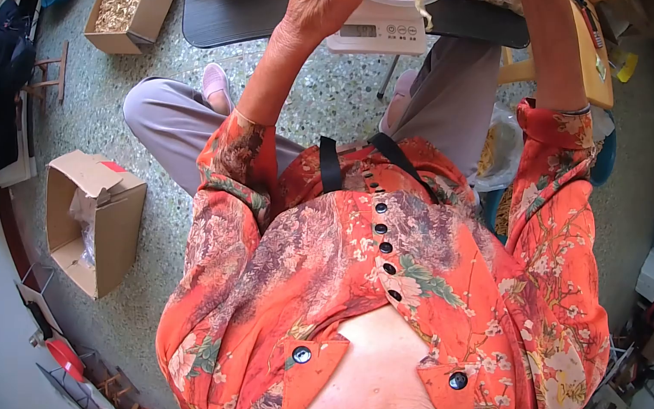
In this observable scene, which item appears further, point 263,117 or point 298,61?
point 263,117

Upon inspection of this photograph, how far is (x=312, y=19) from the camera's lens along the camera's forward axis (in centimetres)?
18.4

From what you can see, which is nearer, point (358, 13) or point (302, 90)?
point (358, 13)

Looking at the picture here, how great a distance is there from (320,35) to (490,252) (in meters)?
0.273

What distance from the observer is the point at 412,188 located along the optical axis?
0.355 metres

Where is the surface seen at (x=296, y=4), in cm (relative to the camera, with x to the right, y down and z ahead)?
(-2.8, -17.3, 18.2)

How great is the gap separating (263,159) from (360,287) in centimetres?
19.2

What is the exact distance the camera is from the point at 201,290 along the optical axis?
0.693ft

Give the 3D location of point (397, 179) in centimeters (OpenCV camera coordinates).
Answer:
(9.9, -3.4, 36.4)

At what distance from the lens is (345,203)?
294 millimetres

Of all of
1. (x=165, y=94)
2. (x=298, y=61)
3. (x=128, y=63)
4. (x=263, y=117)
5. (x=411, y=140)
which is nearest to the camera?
(x=298, y=61)

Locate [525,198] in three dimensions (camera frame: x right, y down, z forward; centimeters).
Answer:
(23.4, -0.1, 24.8)

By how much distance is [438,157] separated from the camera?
0.414 meters

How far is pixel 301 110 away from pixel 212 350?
77.3 centimetres

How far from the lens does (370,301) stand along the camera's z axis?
180 mm

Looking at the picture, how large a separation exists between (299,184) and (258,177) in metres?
0.098

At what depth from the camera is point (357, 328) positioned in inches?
6.57

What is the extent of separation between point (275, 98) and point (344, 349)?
9.19 inches

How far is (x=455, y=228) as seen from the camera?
25.8 cm

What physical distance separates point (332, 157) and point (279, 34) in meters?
0.263

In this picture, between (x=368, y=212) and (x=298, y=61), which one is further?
(x=368, y=212)

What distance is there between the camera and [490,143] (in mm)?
780

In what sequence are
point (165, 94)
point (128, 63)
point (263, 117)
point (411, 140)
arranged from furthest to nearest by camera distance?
point (128, 63) > point (411, 140) > point (165, 94) > point (263, 117)
